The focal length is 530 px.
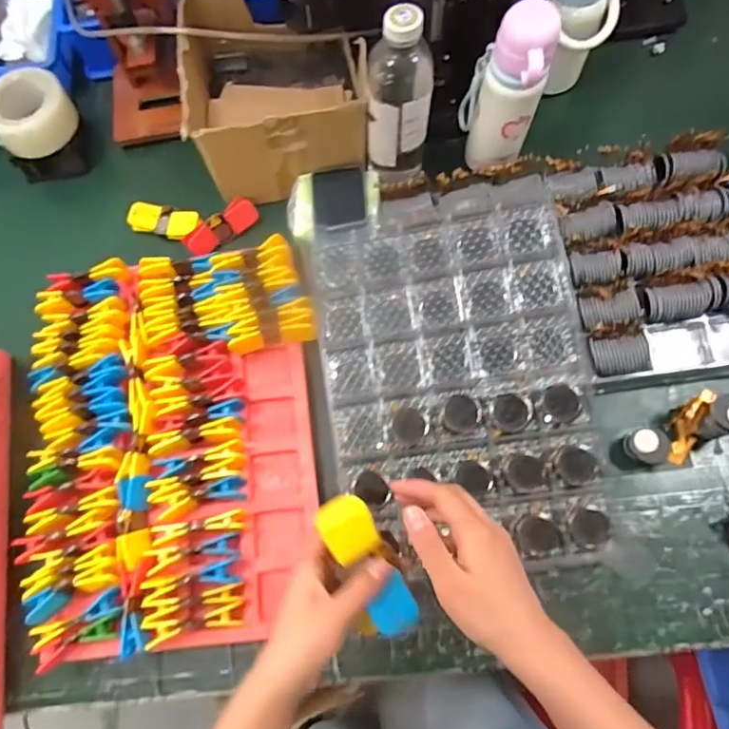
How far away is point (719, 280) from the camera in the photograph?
67.9 centimetres

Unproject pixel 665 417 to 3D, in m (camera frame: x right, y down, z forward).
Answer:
(0.359, 0.066, 0.669)

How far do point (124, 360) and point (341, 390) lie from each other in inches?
10.96

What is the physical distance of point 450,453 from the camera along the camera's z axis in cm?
62.9

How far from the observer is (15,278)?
84.6cm

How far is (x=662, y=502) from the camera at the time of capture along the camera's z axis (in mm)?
642

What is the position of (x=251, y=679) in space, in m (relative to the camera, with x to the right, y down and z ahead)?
(-0.082, 0.229, 0.365)

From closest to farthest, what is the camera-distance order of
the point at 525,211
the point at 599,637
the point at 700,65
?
the point at 599,637 → the point at 525,211 → the point at 700,65

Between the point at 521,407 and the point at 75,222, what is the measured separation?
761 mm

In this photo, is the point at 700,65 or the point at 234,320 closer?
the point at 234,320

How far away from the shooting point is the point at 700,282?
67.5 centimetres

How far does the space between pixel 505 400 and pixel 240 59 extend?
64.2cm

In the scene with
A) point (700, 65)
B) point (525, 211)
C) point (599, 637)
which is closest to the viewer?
point (599, 637)

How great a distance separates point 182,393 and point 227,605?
255 millimetres

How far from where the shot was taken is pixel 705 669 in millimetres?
763

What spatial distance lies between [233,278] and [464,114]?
39.7cm

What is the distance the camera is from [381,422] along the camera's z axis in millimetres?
630

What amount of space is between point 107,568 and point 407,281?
487 mm

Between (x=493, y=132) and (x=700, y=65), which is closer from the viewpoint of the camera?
(x=493, y=132)

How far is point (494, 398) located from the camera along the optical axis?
2.090ft

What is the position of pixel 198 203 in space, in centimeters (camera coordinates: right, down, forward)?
(-30.4, -28.9, 96.7)

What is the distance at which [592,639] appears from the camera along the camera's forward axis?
1.938ft

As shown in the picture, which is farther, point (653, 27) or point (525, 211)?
point (653, 27)
